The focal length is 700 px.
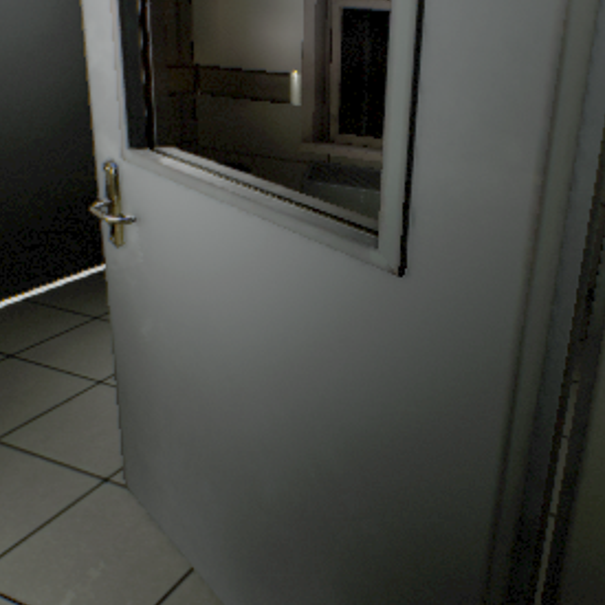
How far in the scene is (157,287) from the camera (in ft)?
5.88

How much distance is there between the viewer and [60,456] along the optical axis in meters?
2.55

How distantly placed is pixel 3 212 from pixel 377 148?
211cm

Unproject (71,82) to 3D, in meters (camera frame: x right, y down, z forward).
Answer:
(-1.19, -1.16, 3.89)

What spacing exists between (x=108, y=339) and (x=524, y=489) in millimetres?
2746

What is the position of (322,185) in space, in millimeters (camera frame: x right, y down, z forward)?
(146, -720, 4365)

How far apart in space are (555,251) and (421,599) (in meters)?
0.64

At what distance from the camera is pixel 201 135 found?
15.9 feet

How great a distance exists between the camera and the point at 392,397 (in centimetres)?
110

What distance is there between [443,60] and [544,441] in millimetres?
525

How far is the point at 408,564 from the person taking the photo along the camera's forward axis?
45.4 inches

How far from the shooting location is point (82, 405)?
2.88 metres

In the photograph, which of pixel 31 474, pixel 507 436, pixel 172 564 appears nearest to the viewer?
pixel 507 436

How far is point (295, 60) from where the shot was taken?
4337mm

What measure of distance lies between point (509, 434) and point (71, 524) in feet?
5.53

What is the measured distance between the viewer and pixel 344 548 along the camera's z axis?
4.30 feet

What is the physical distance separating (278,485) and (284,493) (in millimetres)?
26

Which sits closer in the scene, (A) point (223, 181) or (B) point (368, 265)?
(B) point (368, 265)

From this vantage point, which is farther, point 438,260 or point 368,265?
point 368,265

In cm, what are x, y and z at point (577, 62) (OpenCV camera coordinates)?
(31, -27, 76)

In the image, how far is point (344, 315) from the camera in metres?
1.16

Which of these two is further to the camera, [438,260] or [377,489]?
[377,489]

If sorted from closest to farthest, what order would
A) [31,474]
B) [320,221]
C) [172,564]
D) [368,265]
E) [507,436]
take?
[507,436], [368,265], [320,221], [172,564], [31,474]
